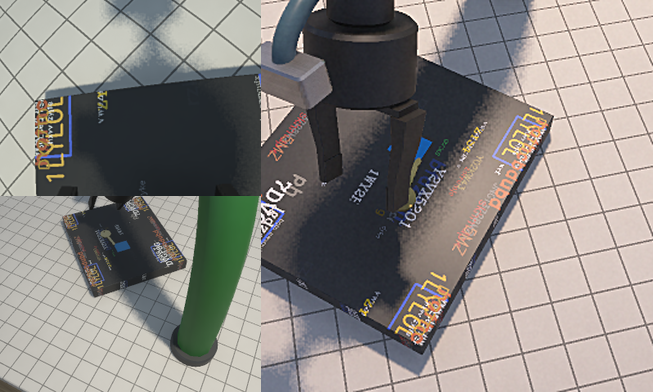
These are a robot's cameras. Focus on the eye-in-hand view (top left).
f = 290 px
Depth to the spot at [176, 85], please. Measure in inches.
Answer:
7.6 in
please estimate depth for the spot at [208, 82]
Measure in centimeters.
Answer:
18.8 cm
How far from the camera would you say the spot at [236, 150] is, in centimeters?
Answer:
17.3 cm
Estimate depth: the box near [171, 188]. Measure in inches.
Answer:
7.0 in
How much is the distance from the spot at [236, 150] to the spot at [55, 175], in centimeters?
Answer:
12.7 cm
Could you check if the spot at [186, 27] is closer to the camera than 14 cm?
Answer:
no
